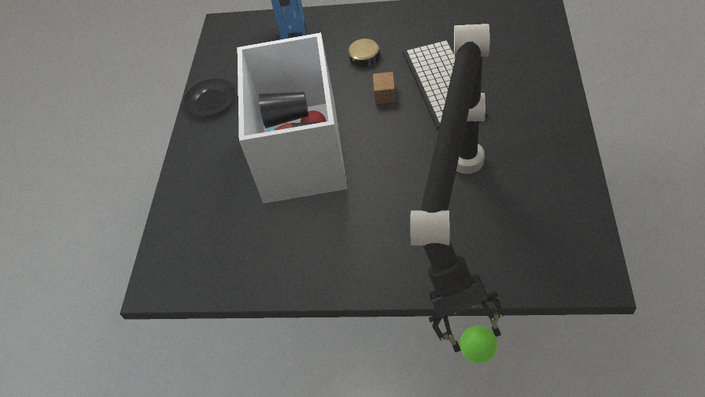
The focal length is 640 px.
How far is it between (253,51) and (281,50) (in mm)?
65

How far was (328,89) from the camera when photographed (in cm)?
138.7

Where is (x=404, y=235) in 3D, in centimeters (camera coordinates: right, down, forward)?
(11.3, 8.2, 140.2)

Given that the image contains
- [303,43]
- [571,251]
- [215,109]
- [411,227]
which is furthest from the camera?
[215,109]

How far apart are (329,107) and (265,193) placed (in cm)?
26.3

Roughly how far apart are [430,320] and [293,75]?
2.463 ft

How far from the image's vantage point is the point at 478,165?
1.464 m

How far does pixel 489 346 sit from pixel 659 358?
1.222 meters

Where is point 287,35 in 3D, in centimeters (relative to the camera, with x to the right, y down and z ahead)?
(-18.2, -45.8, 180.1)

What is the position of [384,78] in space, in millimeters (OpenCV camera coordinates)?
(81, -306, 1639)

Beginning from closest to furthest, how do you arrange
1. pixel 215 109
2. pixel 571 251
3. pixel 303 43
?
pixel 571 251
pixel 303 43
pixel 215 109

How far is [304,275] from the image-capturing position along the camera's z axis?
4.501ft

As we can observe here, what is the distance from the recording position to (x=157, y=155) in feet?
9.281

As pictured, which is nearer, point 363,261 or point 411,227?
point 411,227

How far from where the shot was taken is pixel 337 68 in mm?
1753

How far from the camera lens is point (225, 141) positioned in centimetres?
163.7

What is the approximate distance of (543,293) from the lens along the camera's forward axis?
4.203ft

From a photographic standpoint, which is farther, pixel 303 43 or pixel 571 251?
pixel 303 43

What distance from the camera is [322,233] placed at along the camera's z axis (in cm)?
143.1

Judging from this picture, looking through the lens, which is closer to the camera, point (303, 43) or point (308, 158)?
point (308, 158)

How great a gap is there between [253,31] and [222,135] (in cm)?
41.4

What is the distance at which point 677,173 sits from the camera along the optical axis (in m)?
2.446

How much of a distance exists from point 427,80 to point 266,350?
43.64 inches
